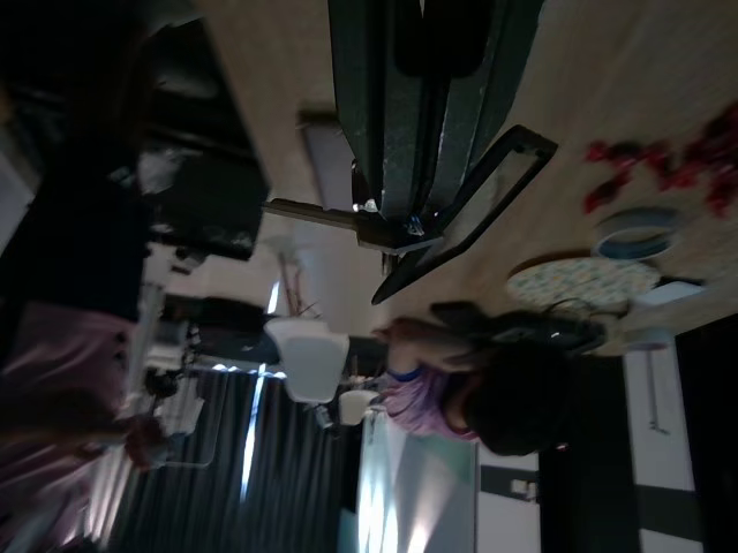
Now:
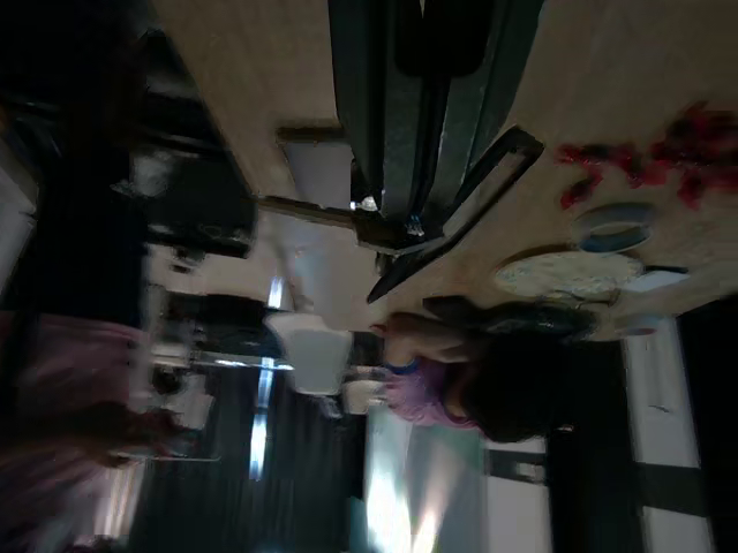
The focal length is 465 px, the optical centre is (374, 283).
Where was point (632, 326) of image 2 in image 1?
[641, 341]
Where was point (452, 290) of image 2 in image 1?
[461, 296]
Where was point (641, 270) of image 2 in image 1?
[658, 280]
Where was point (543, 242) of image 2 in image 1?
[560, 247]
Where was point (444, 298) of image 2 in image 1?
[452, 304]
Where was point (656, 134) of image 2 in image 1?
[692, 133]
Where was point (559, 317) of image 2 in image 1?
[568, 328]
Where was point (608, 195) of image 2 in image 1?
[633, 198]
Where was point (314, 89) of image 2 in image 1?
hidden
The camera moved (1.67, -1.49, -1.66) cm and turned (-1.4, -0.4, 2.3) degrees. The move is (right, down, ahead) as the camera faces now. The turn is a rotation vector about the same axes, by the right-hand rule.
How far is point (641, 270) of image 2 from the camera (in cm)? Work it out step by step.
Match in image 1: (658, 280)
Lens distortion: small
Corrected for the turn = (658, 280) rotated by (1.4, 0.4, -2.3) degrees = (662, 257)
Disparity in x = 662 - 641 = 21 px
Pixels from centre = 662 - 374 = 288 px
Depth = (focal length * move right - pixels from centre * move ahead) / disparity = (465 * 1.67 - 288 * (-1.66)) / 21 = (776.55 - (-478.08)) / 21 = 1254.63 / 21 = 59.7 cm
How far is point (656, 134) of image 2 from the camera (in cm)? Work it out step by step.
Match in image 1: (692, 133)
Lens distortion: small
Corrected for the turn = (692, 133) rotated by (1.4, 0.4, -2.3) degrees = (693, 107)
Disparity in x = 693 - 656 = 37 px
Pixels from centre = 693 - 374 = 319 px
Depth = (focal length * move right - pixels from centre * move ahead) / disparity = (465 * 1.67 - 319 * (-1.66)) / 37 = (776.55 - (-529.54)) / 37 = 1306.09 / 37 = 35.3 cm
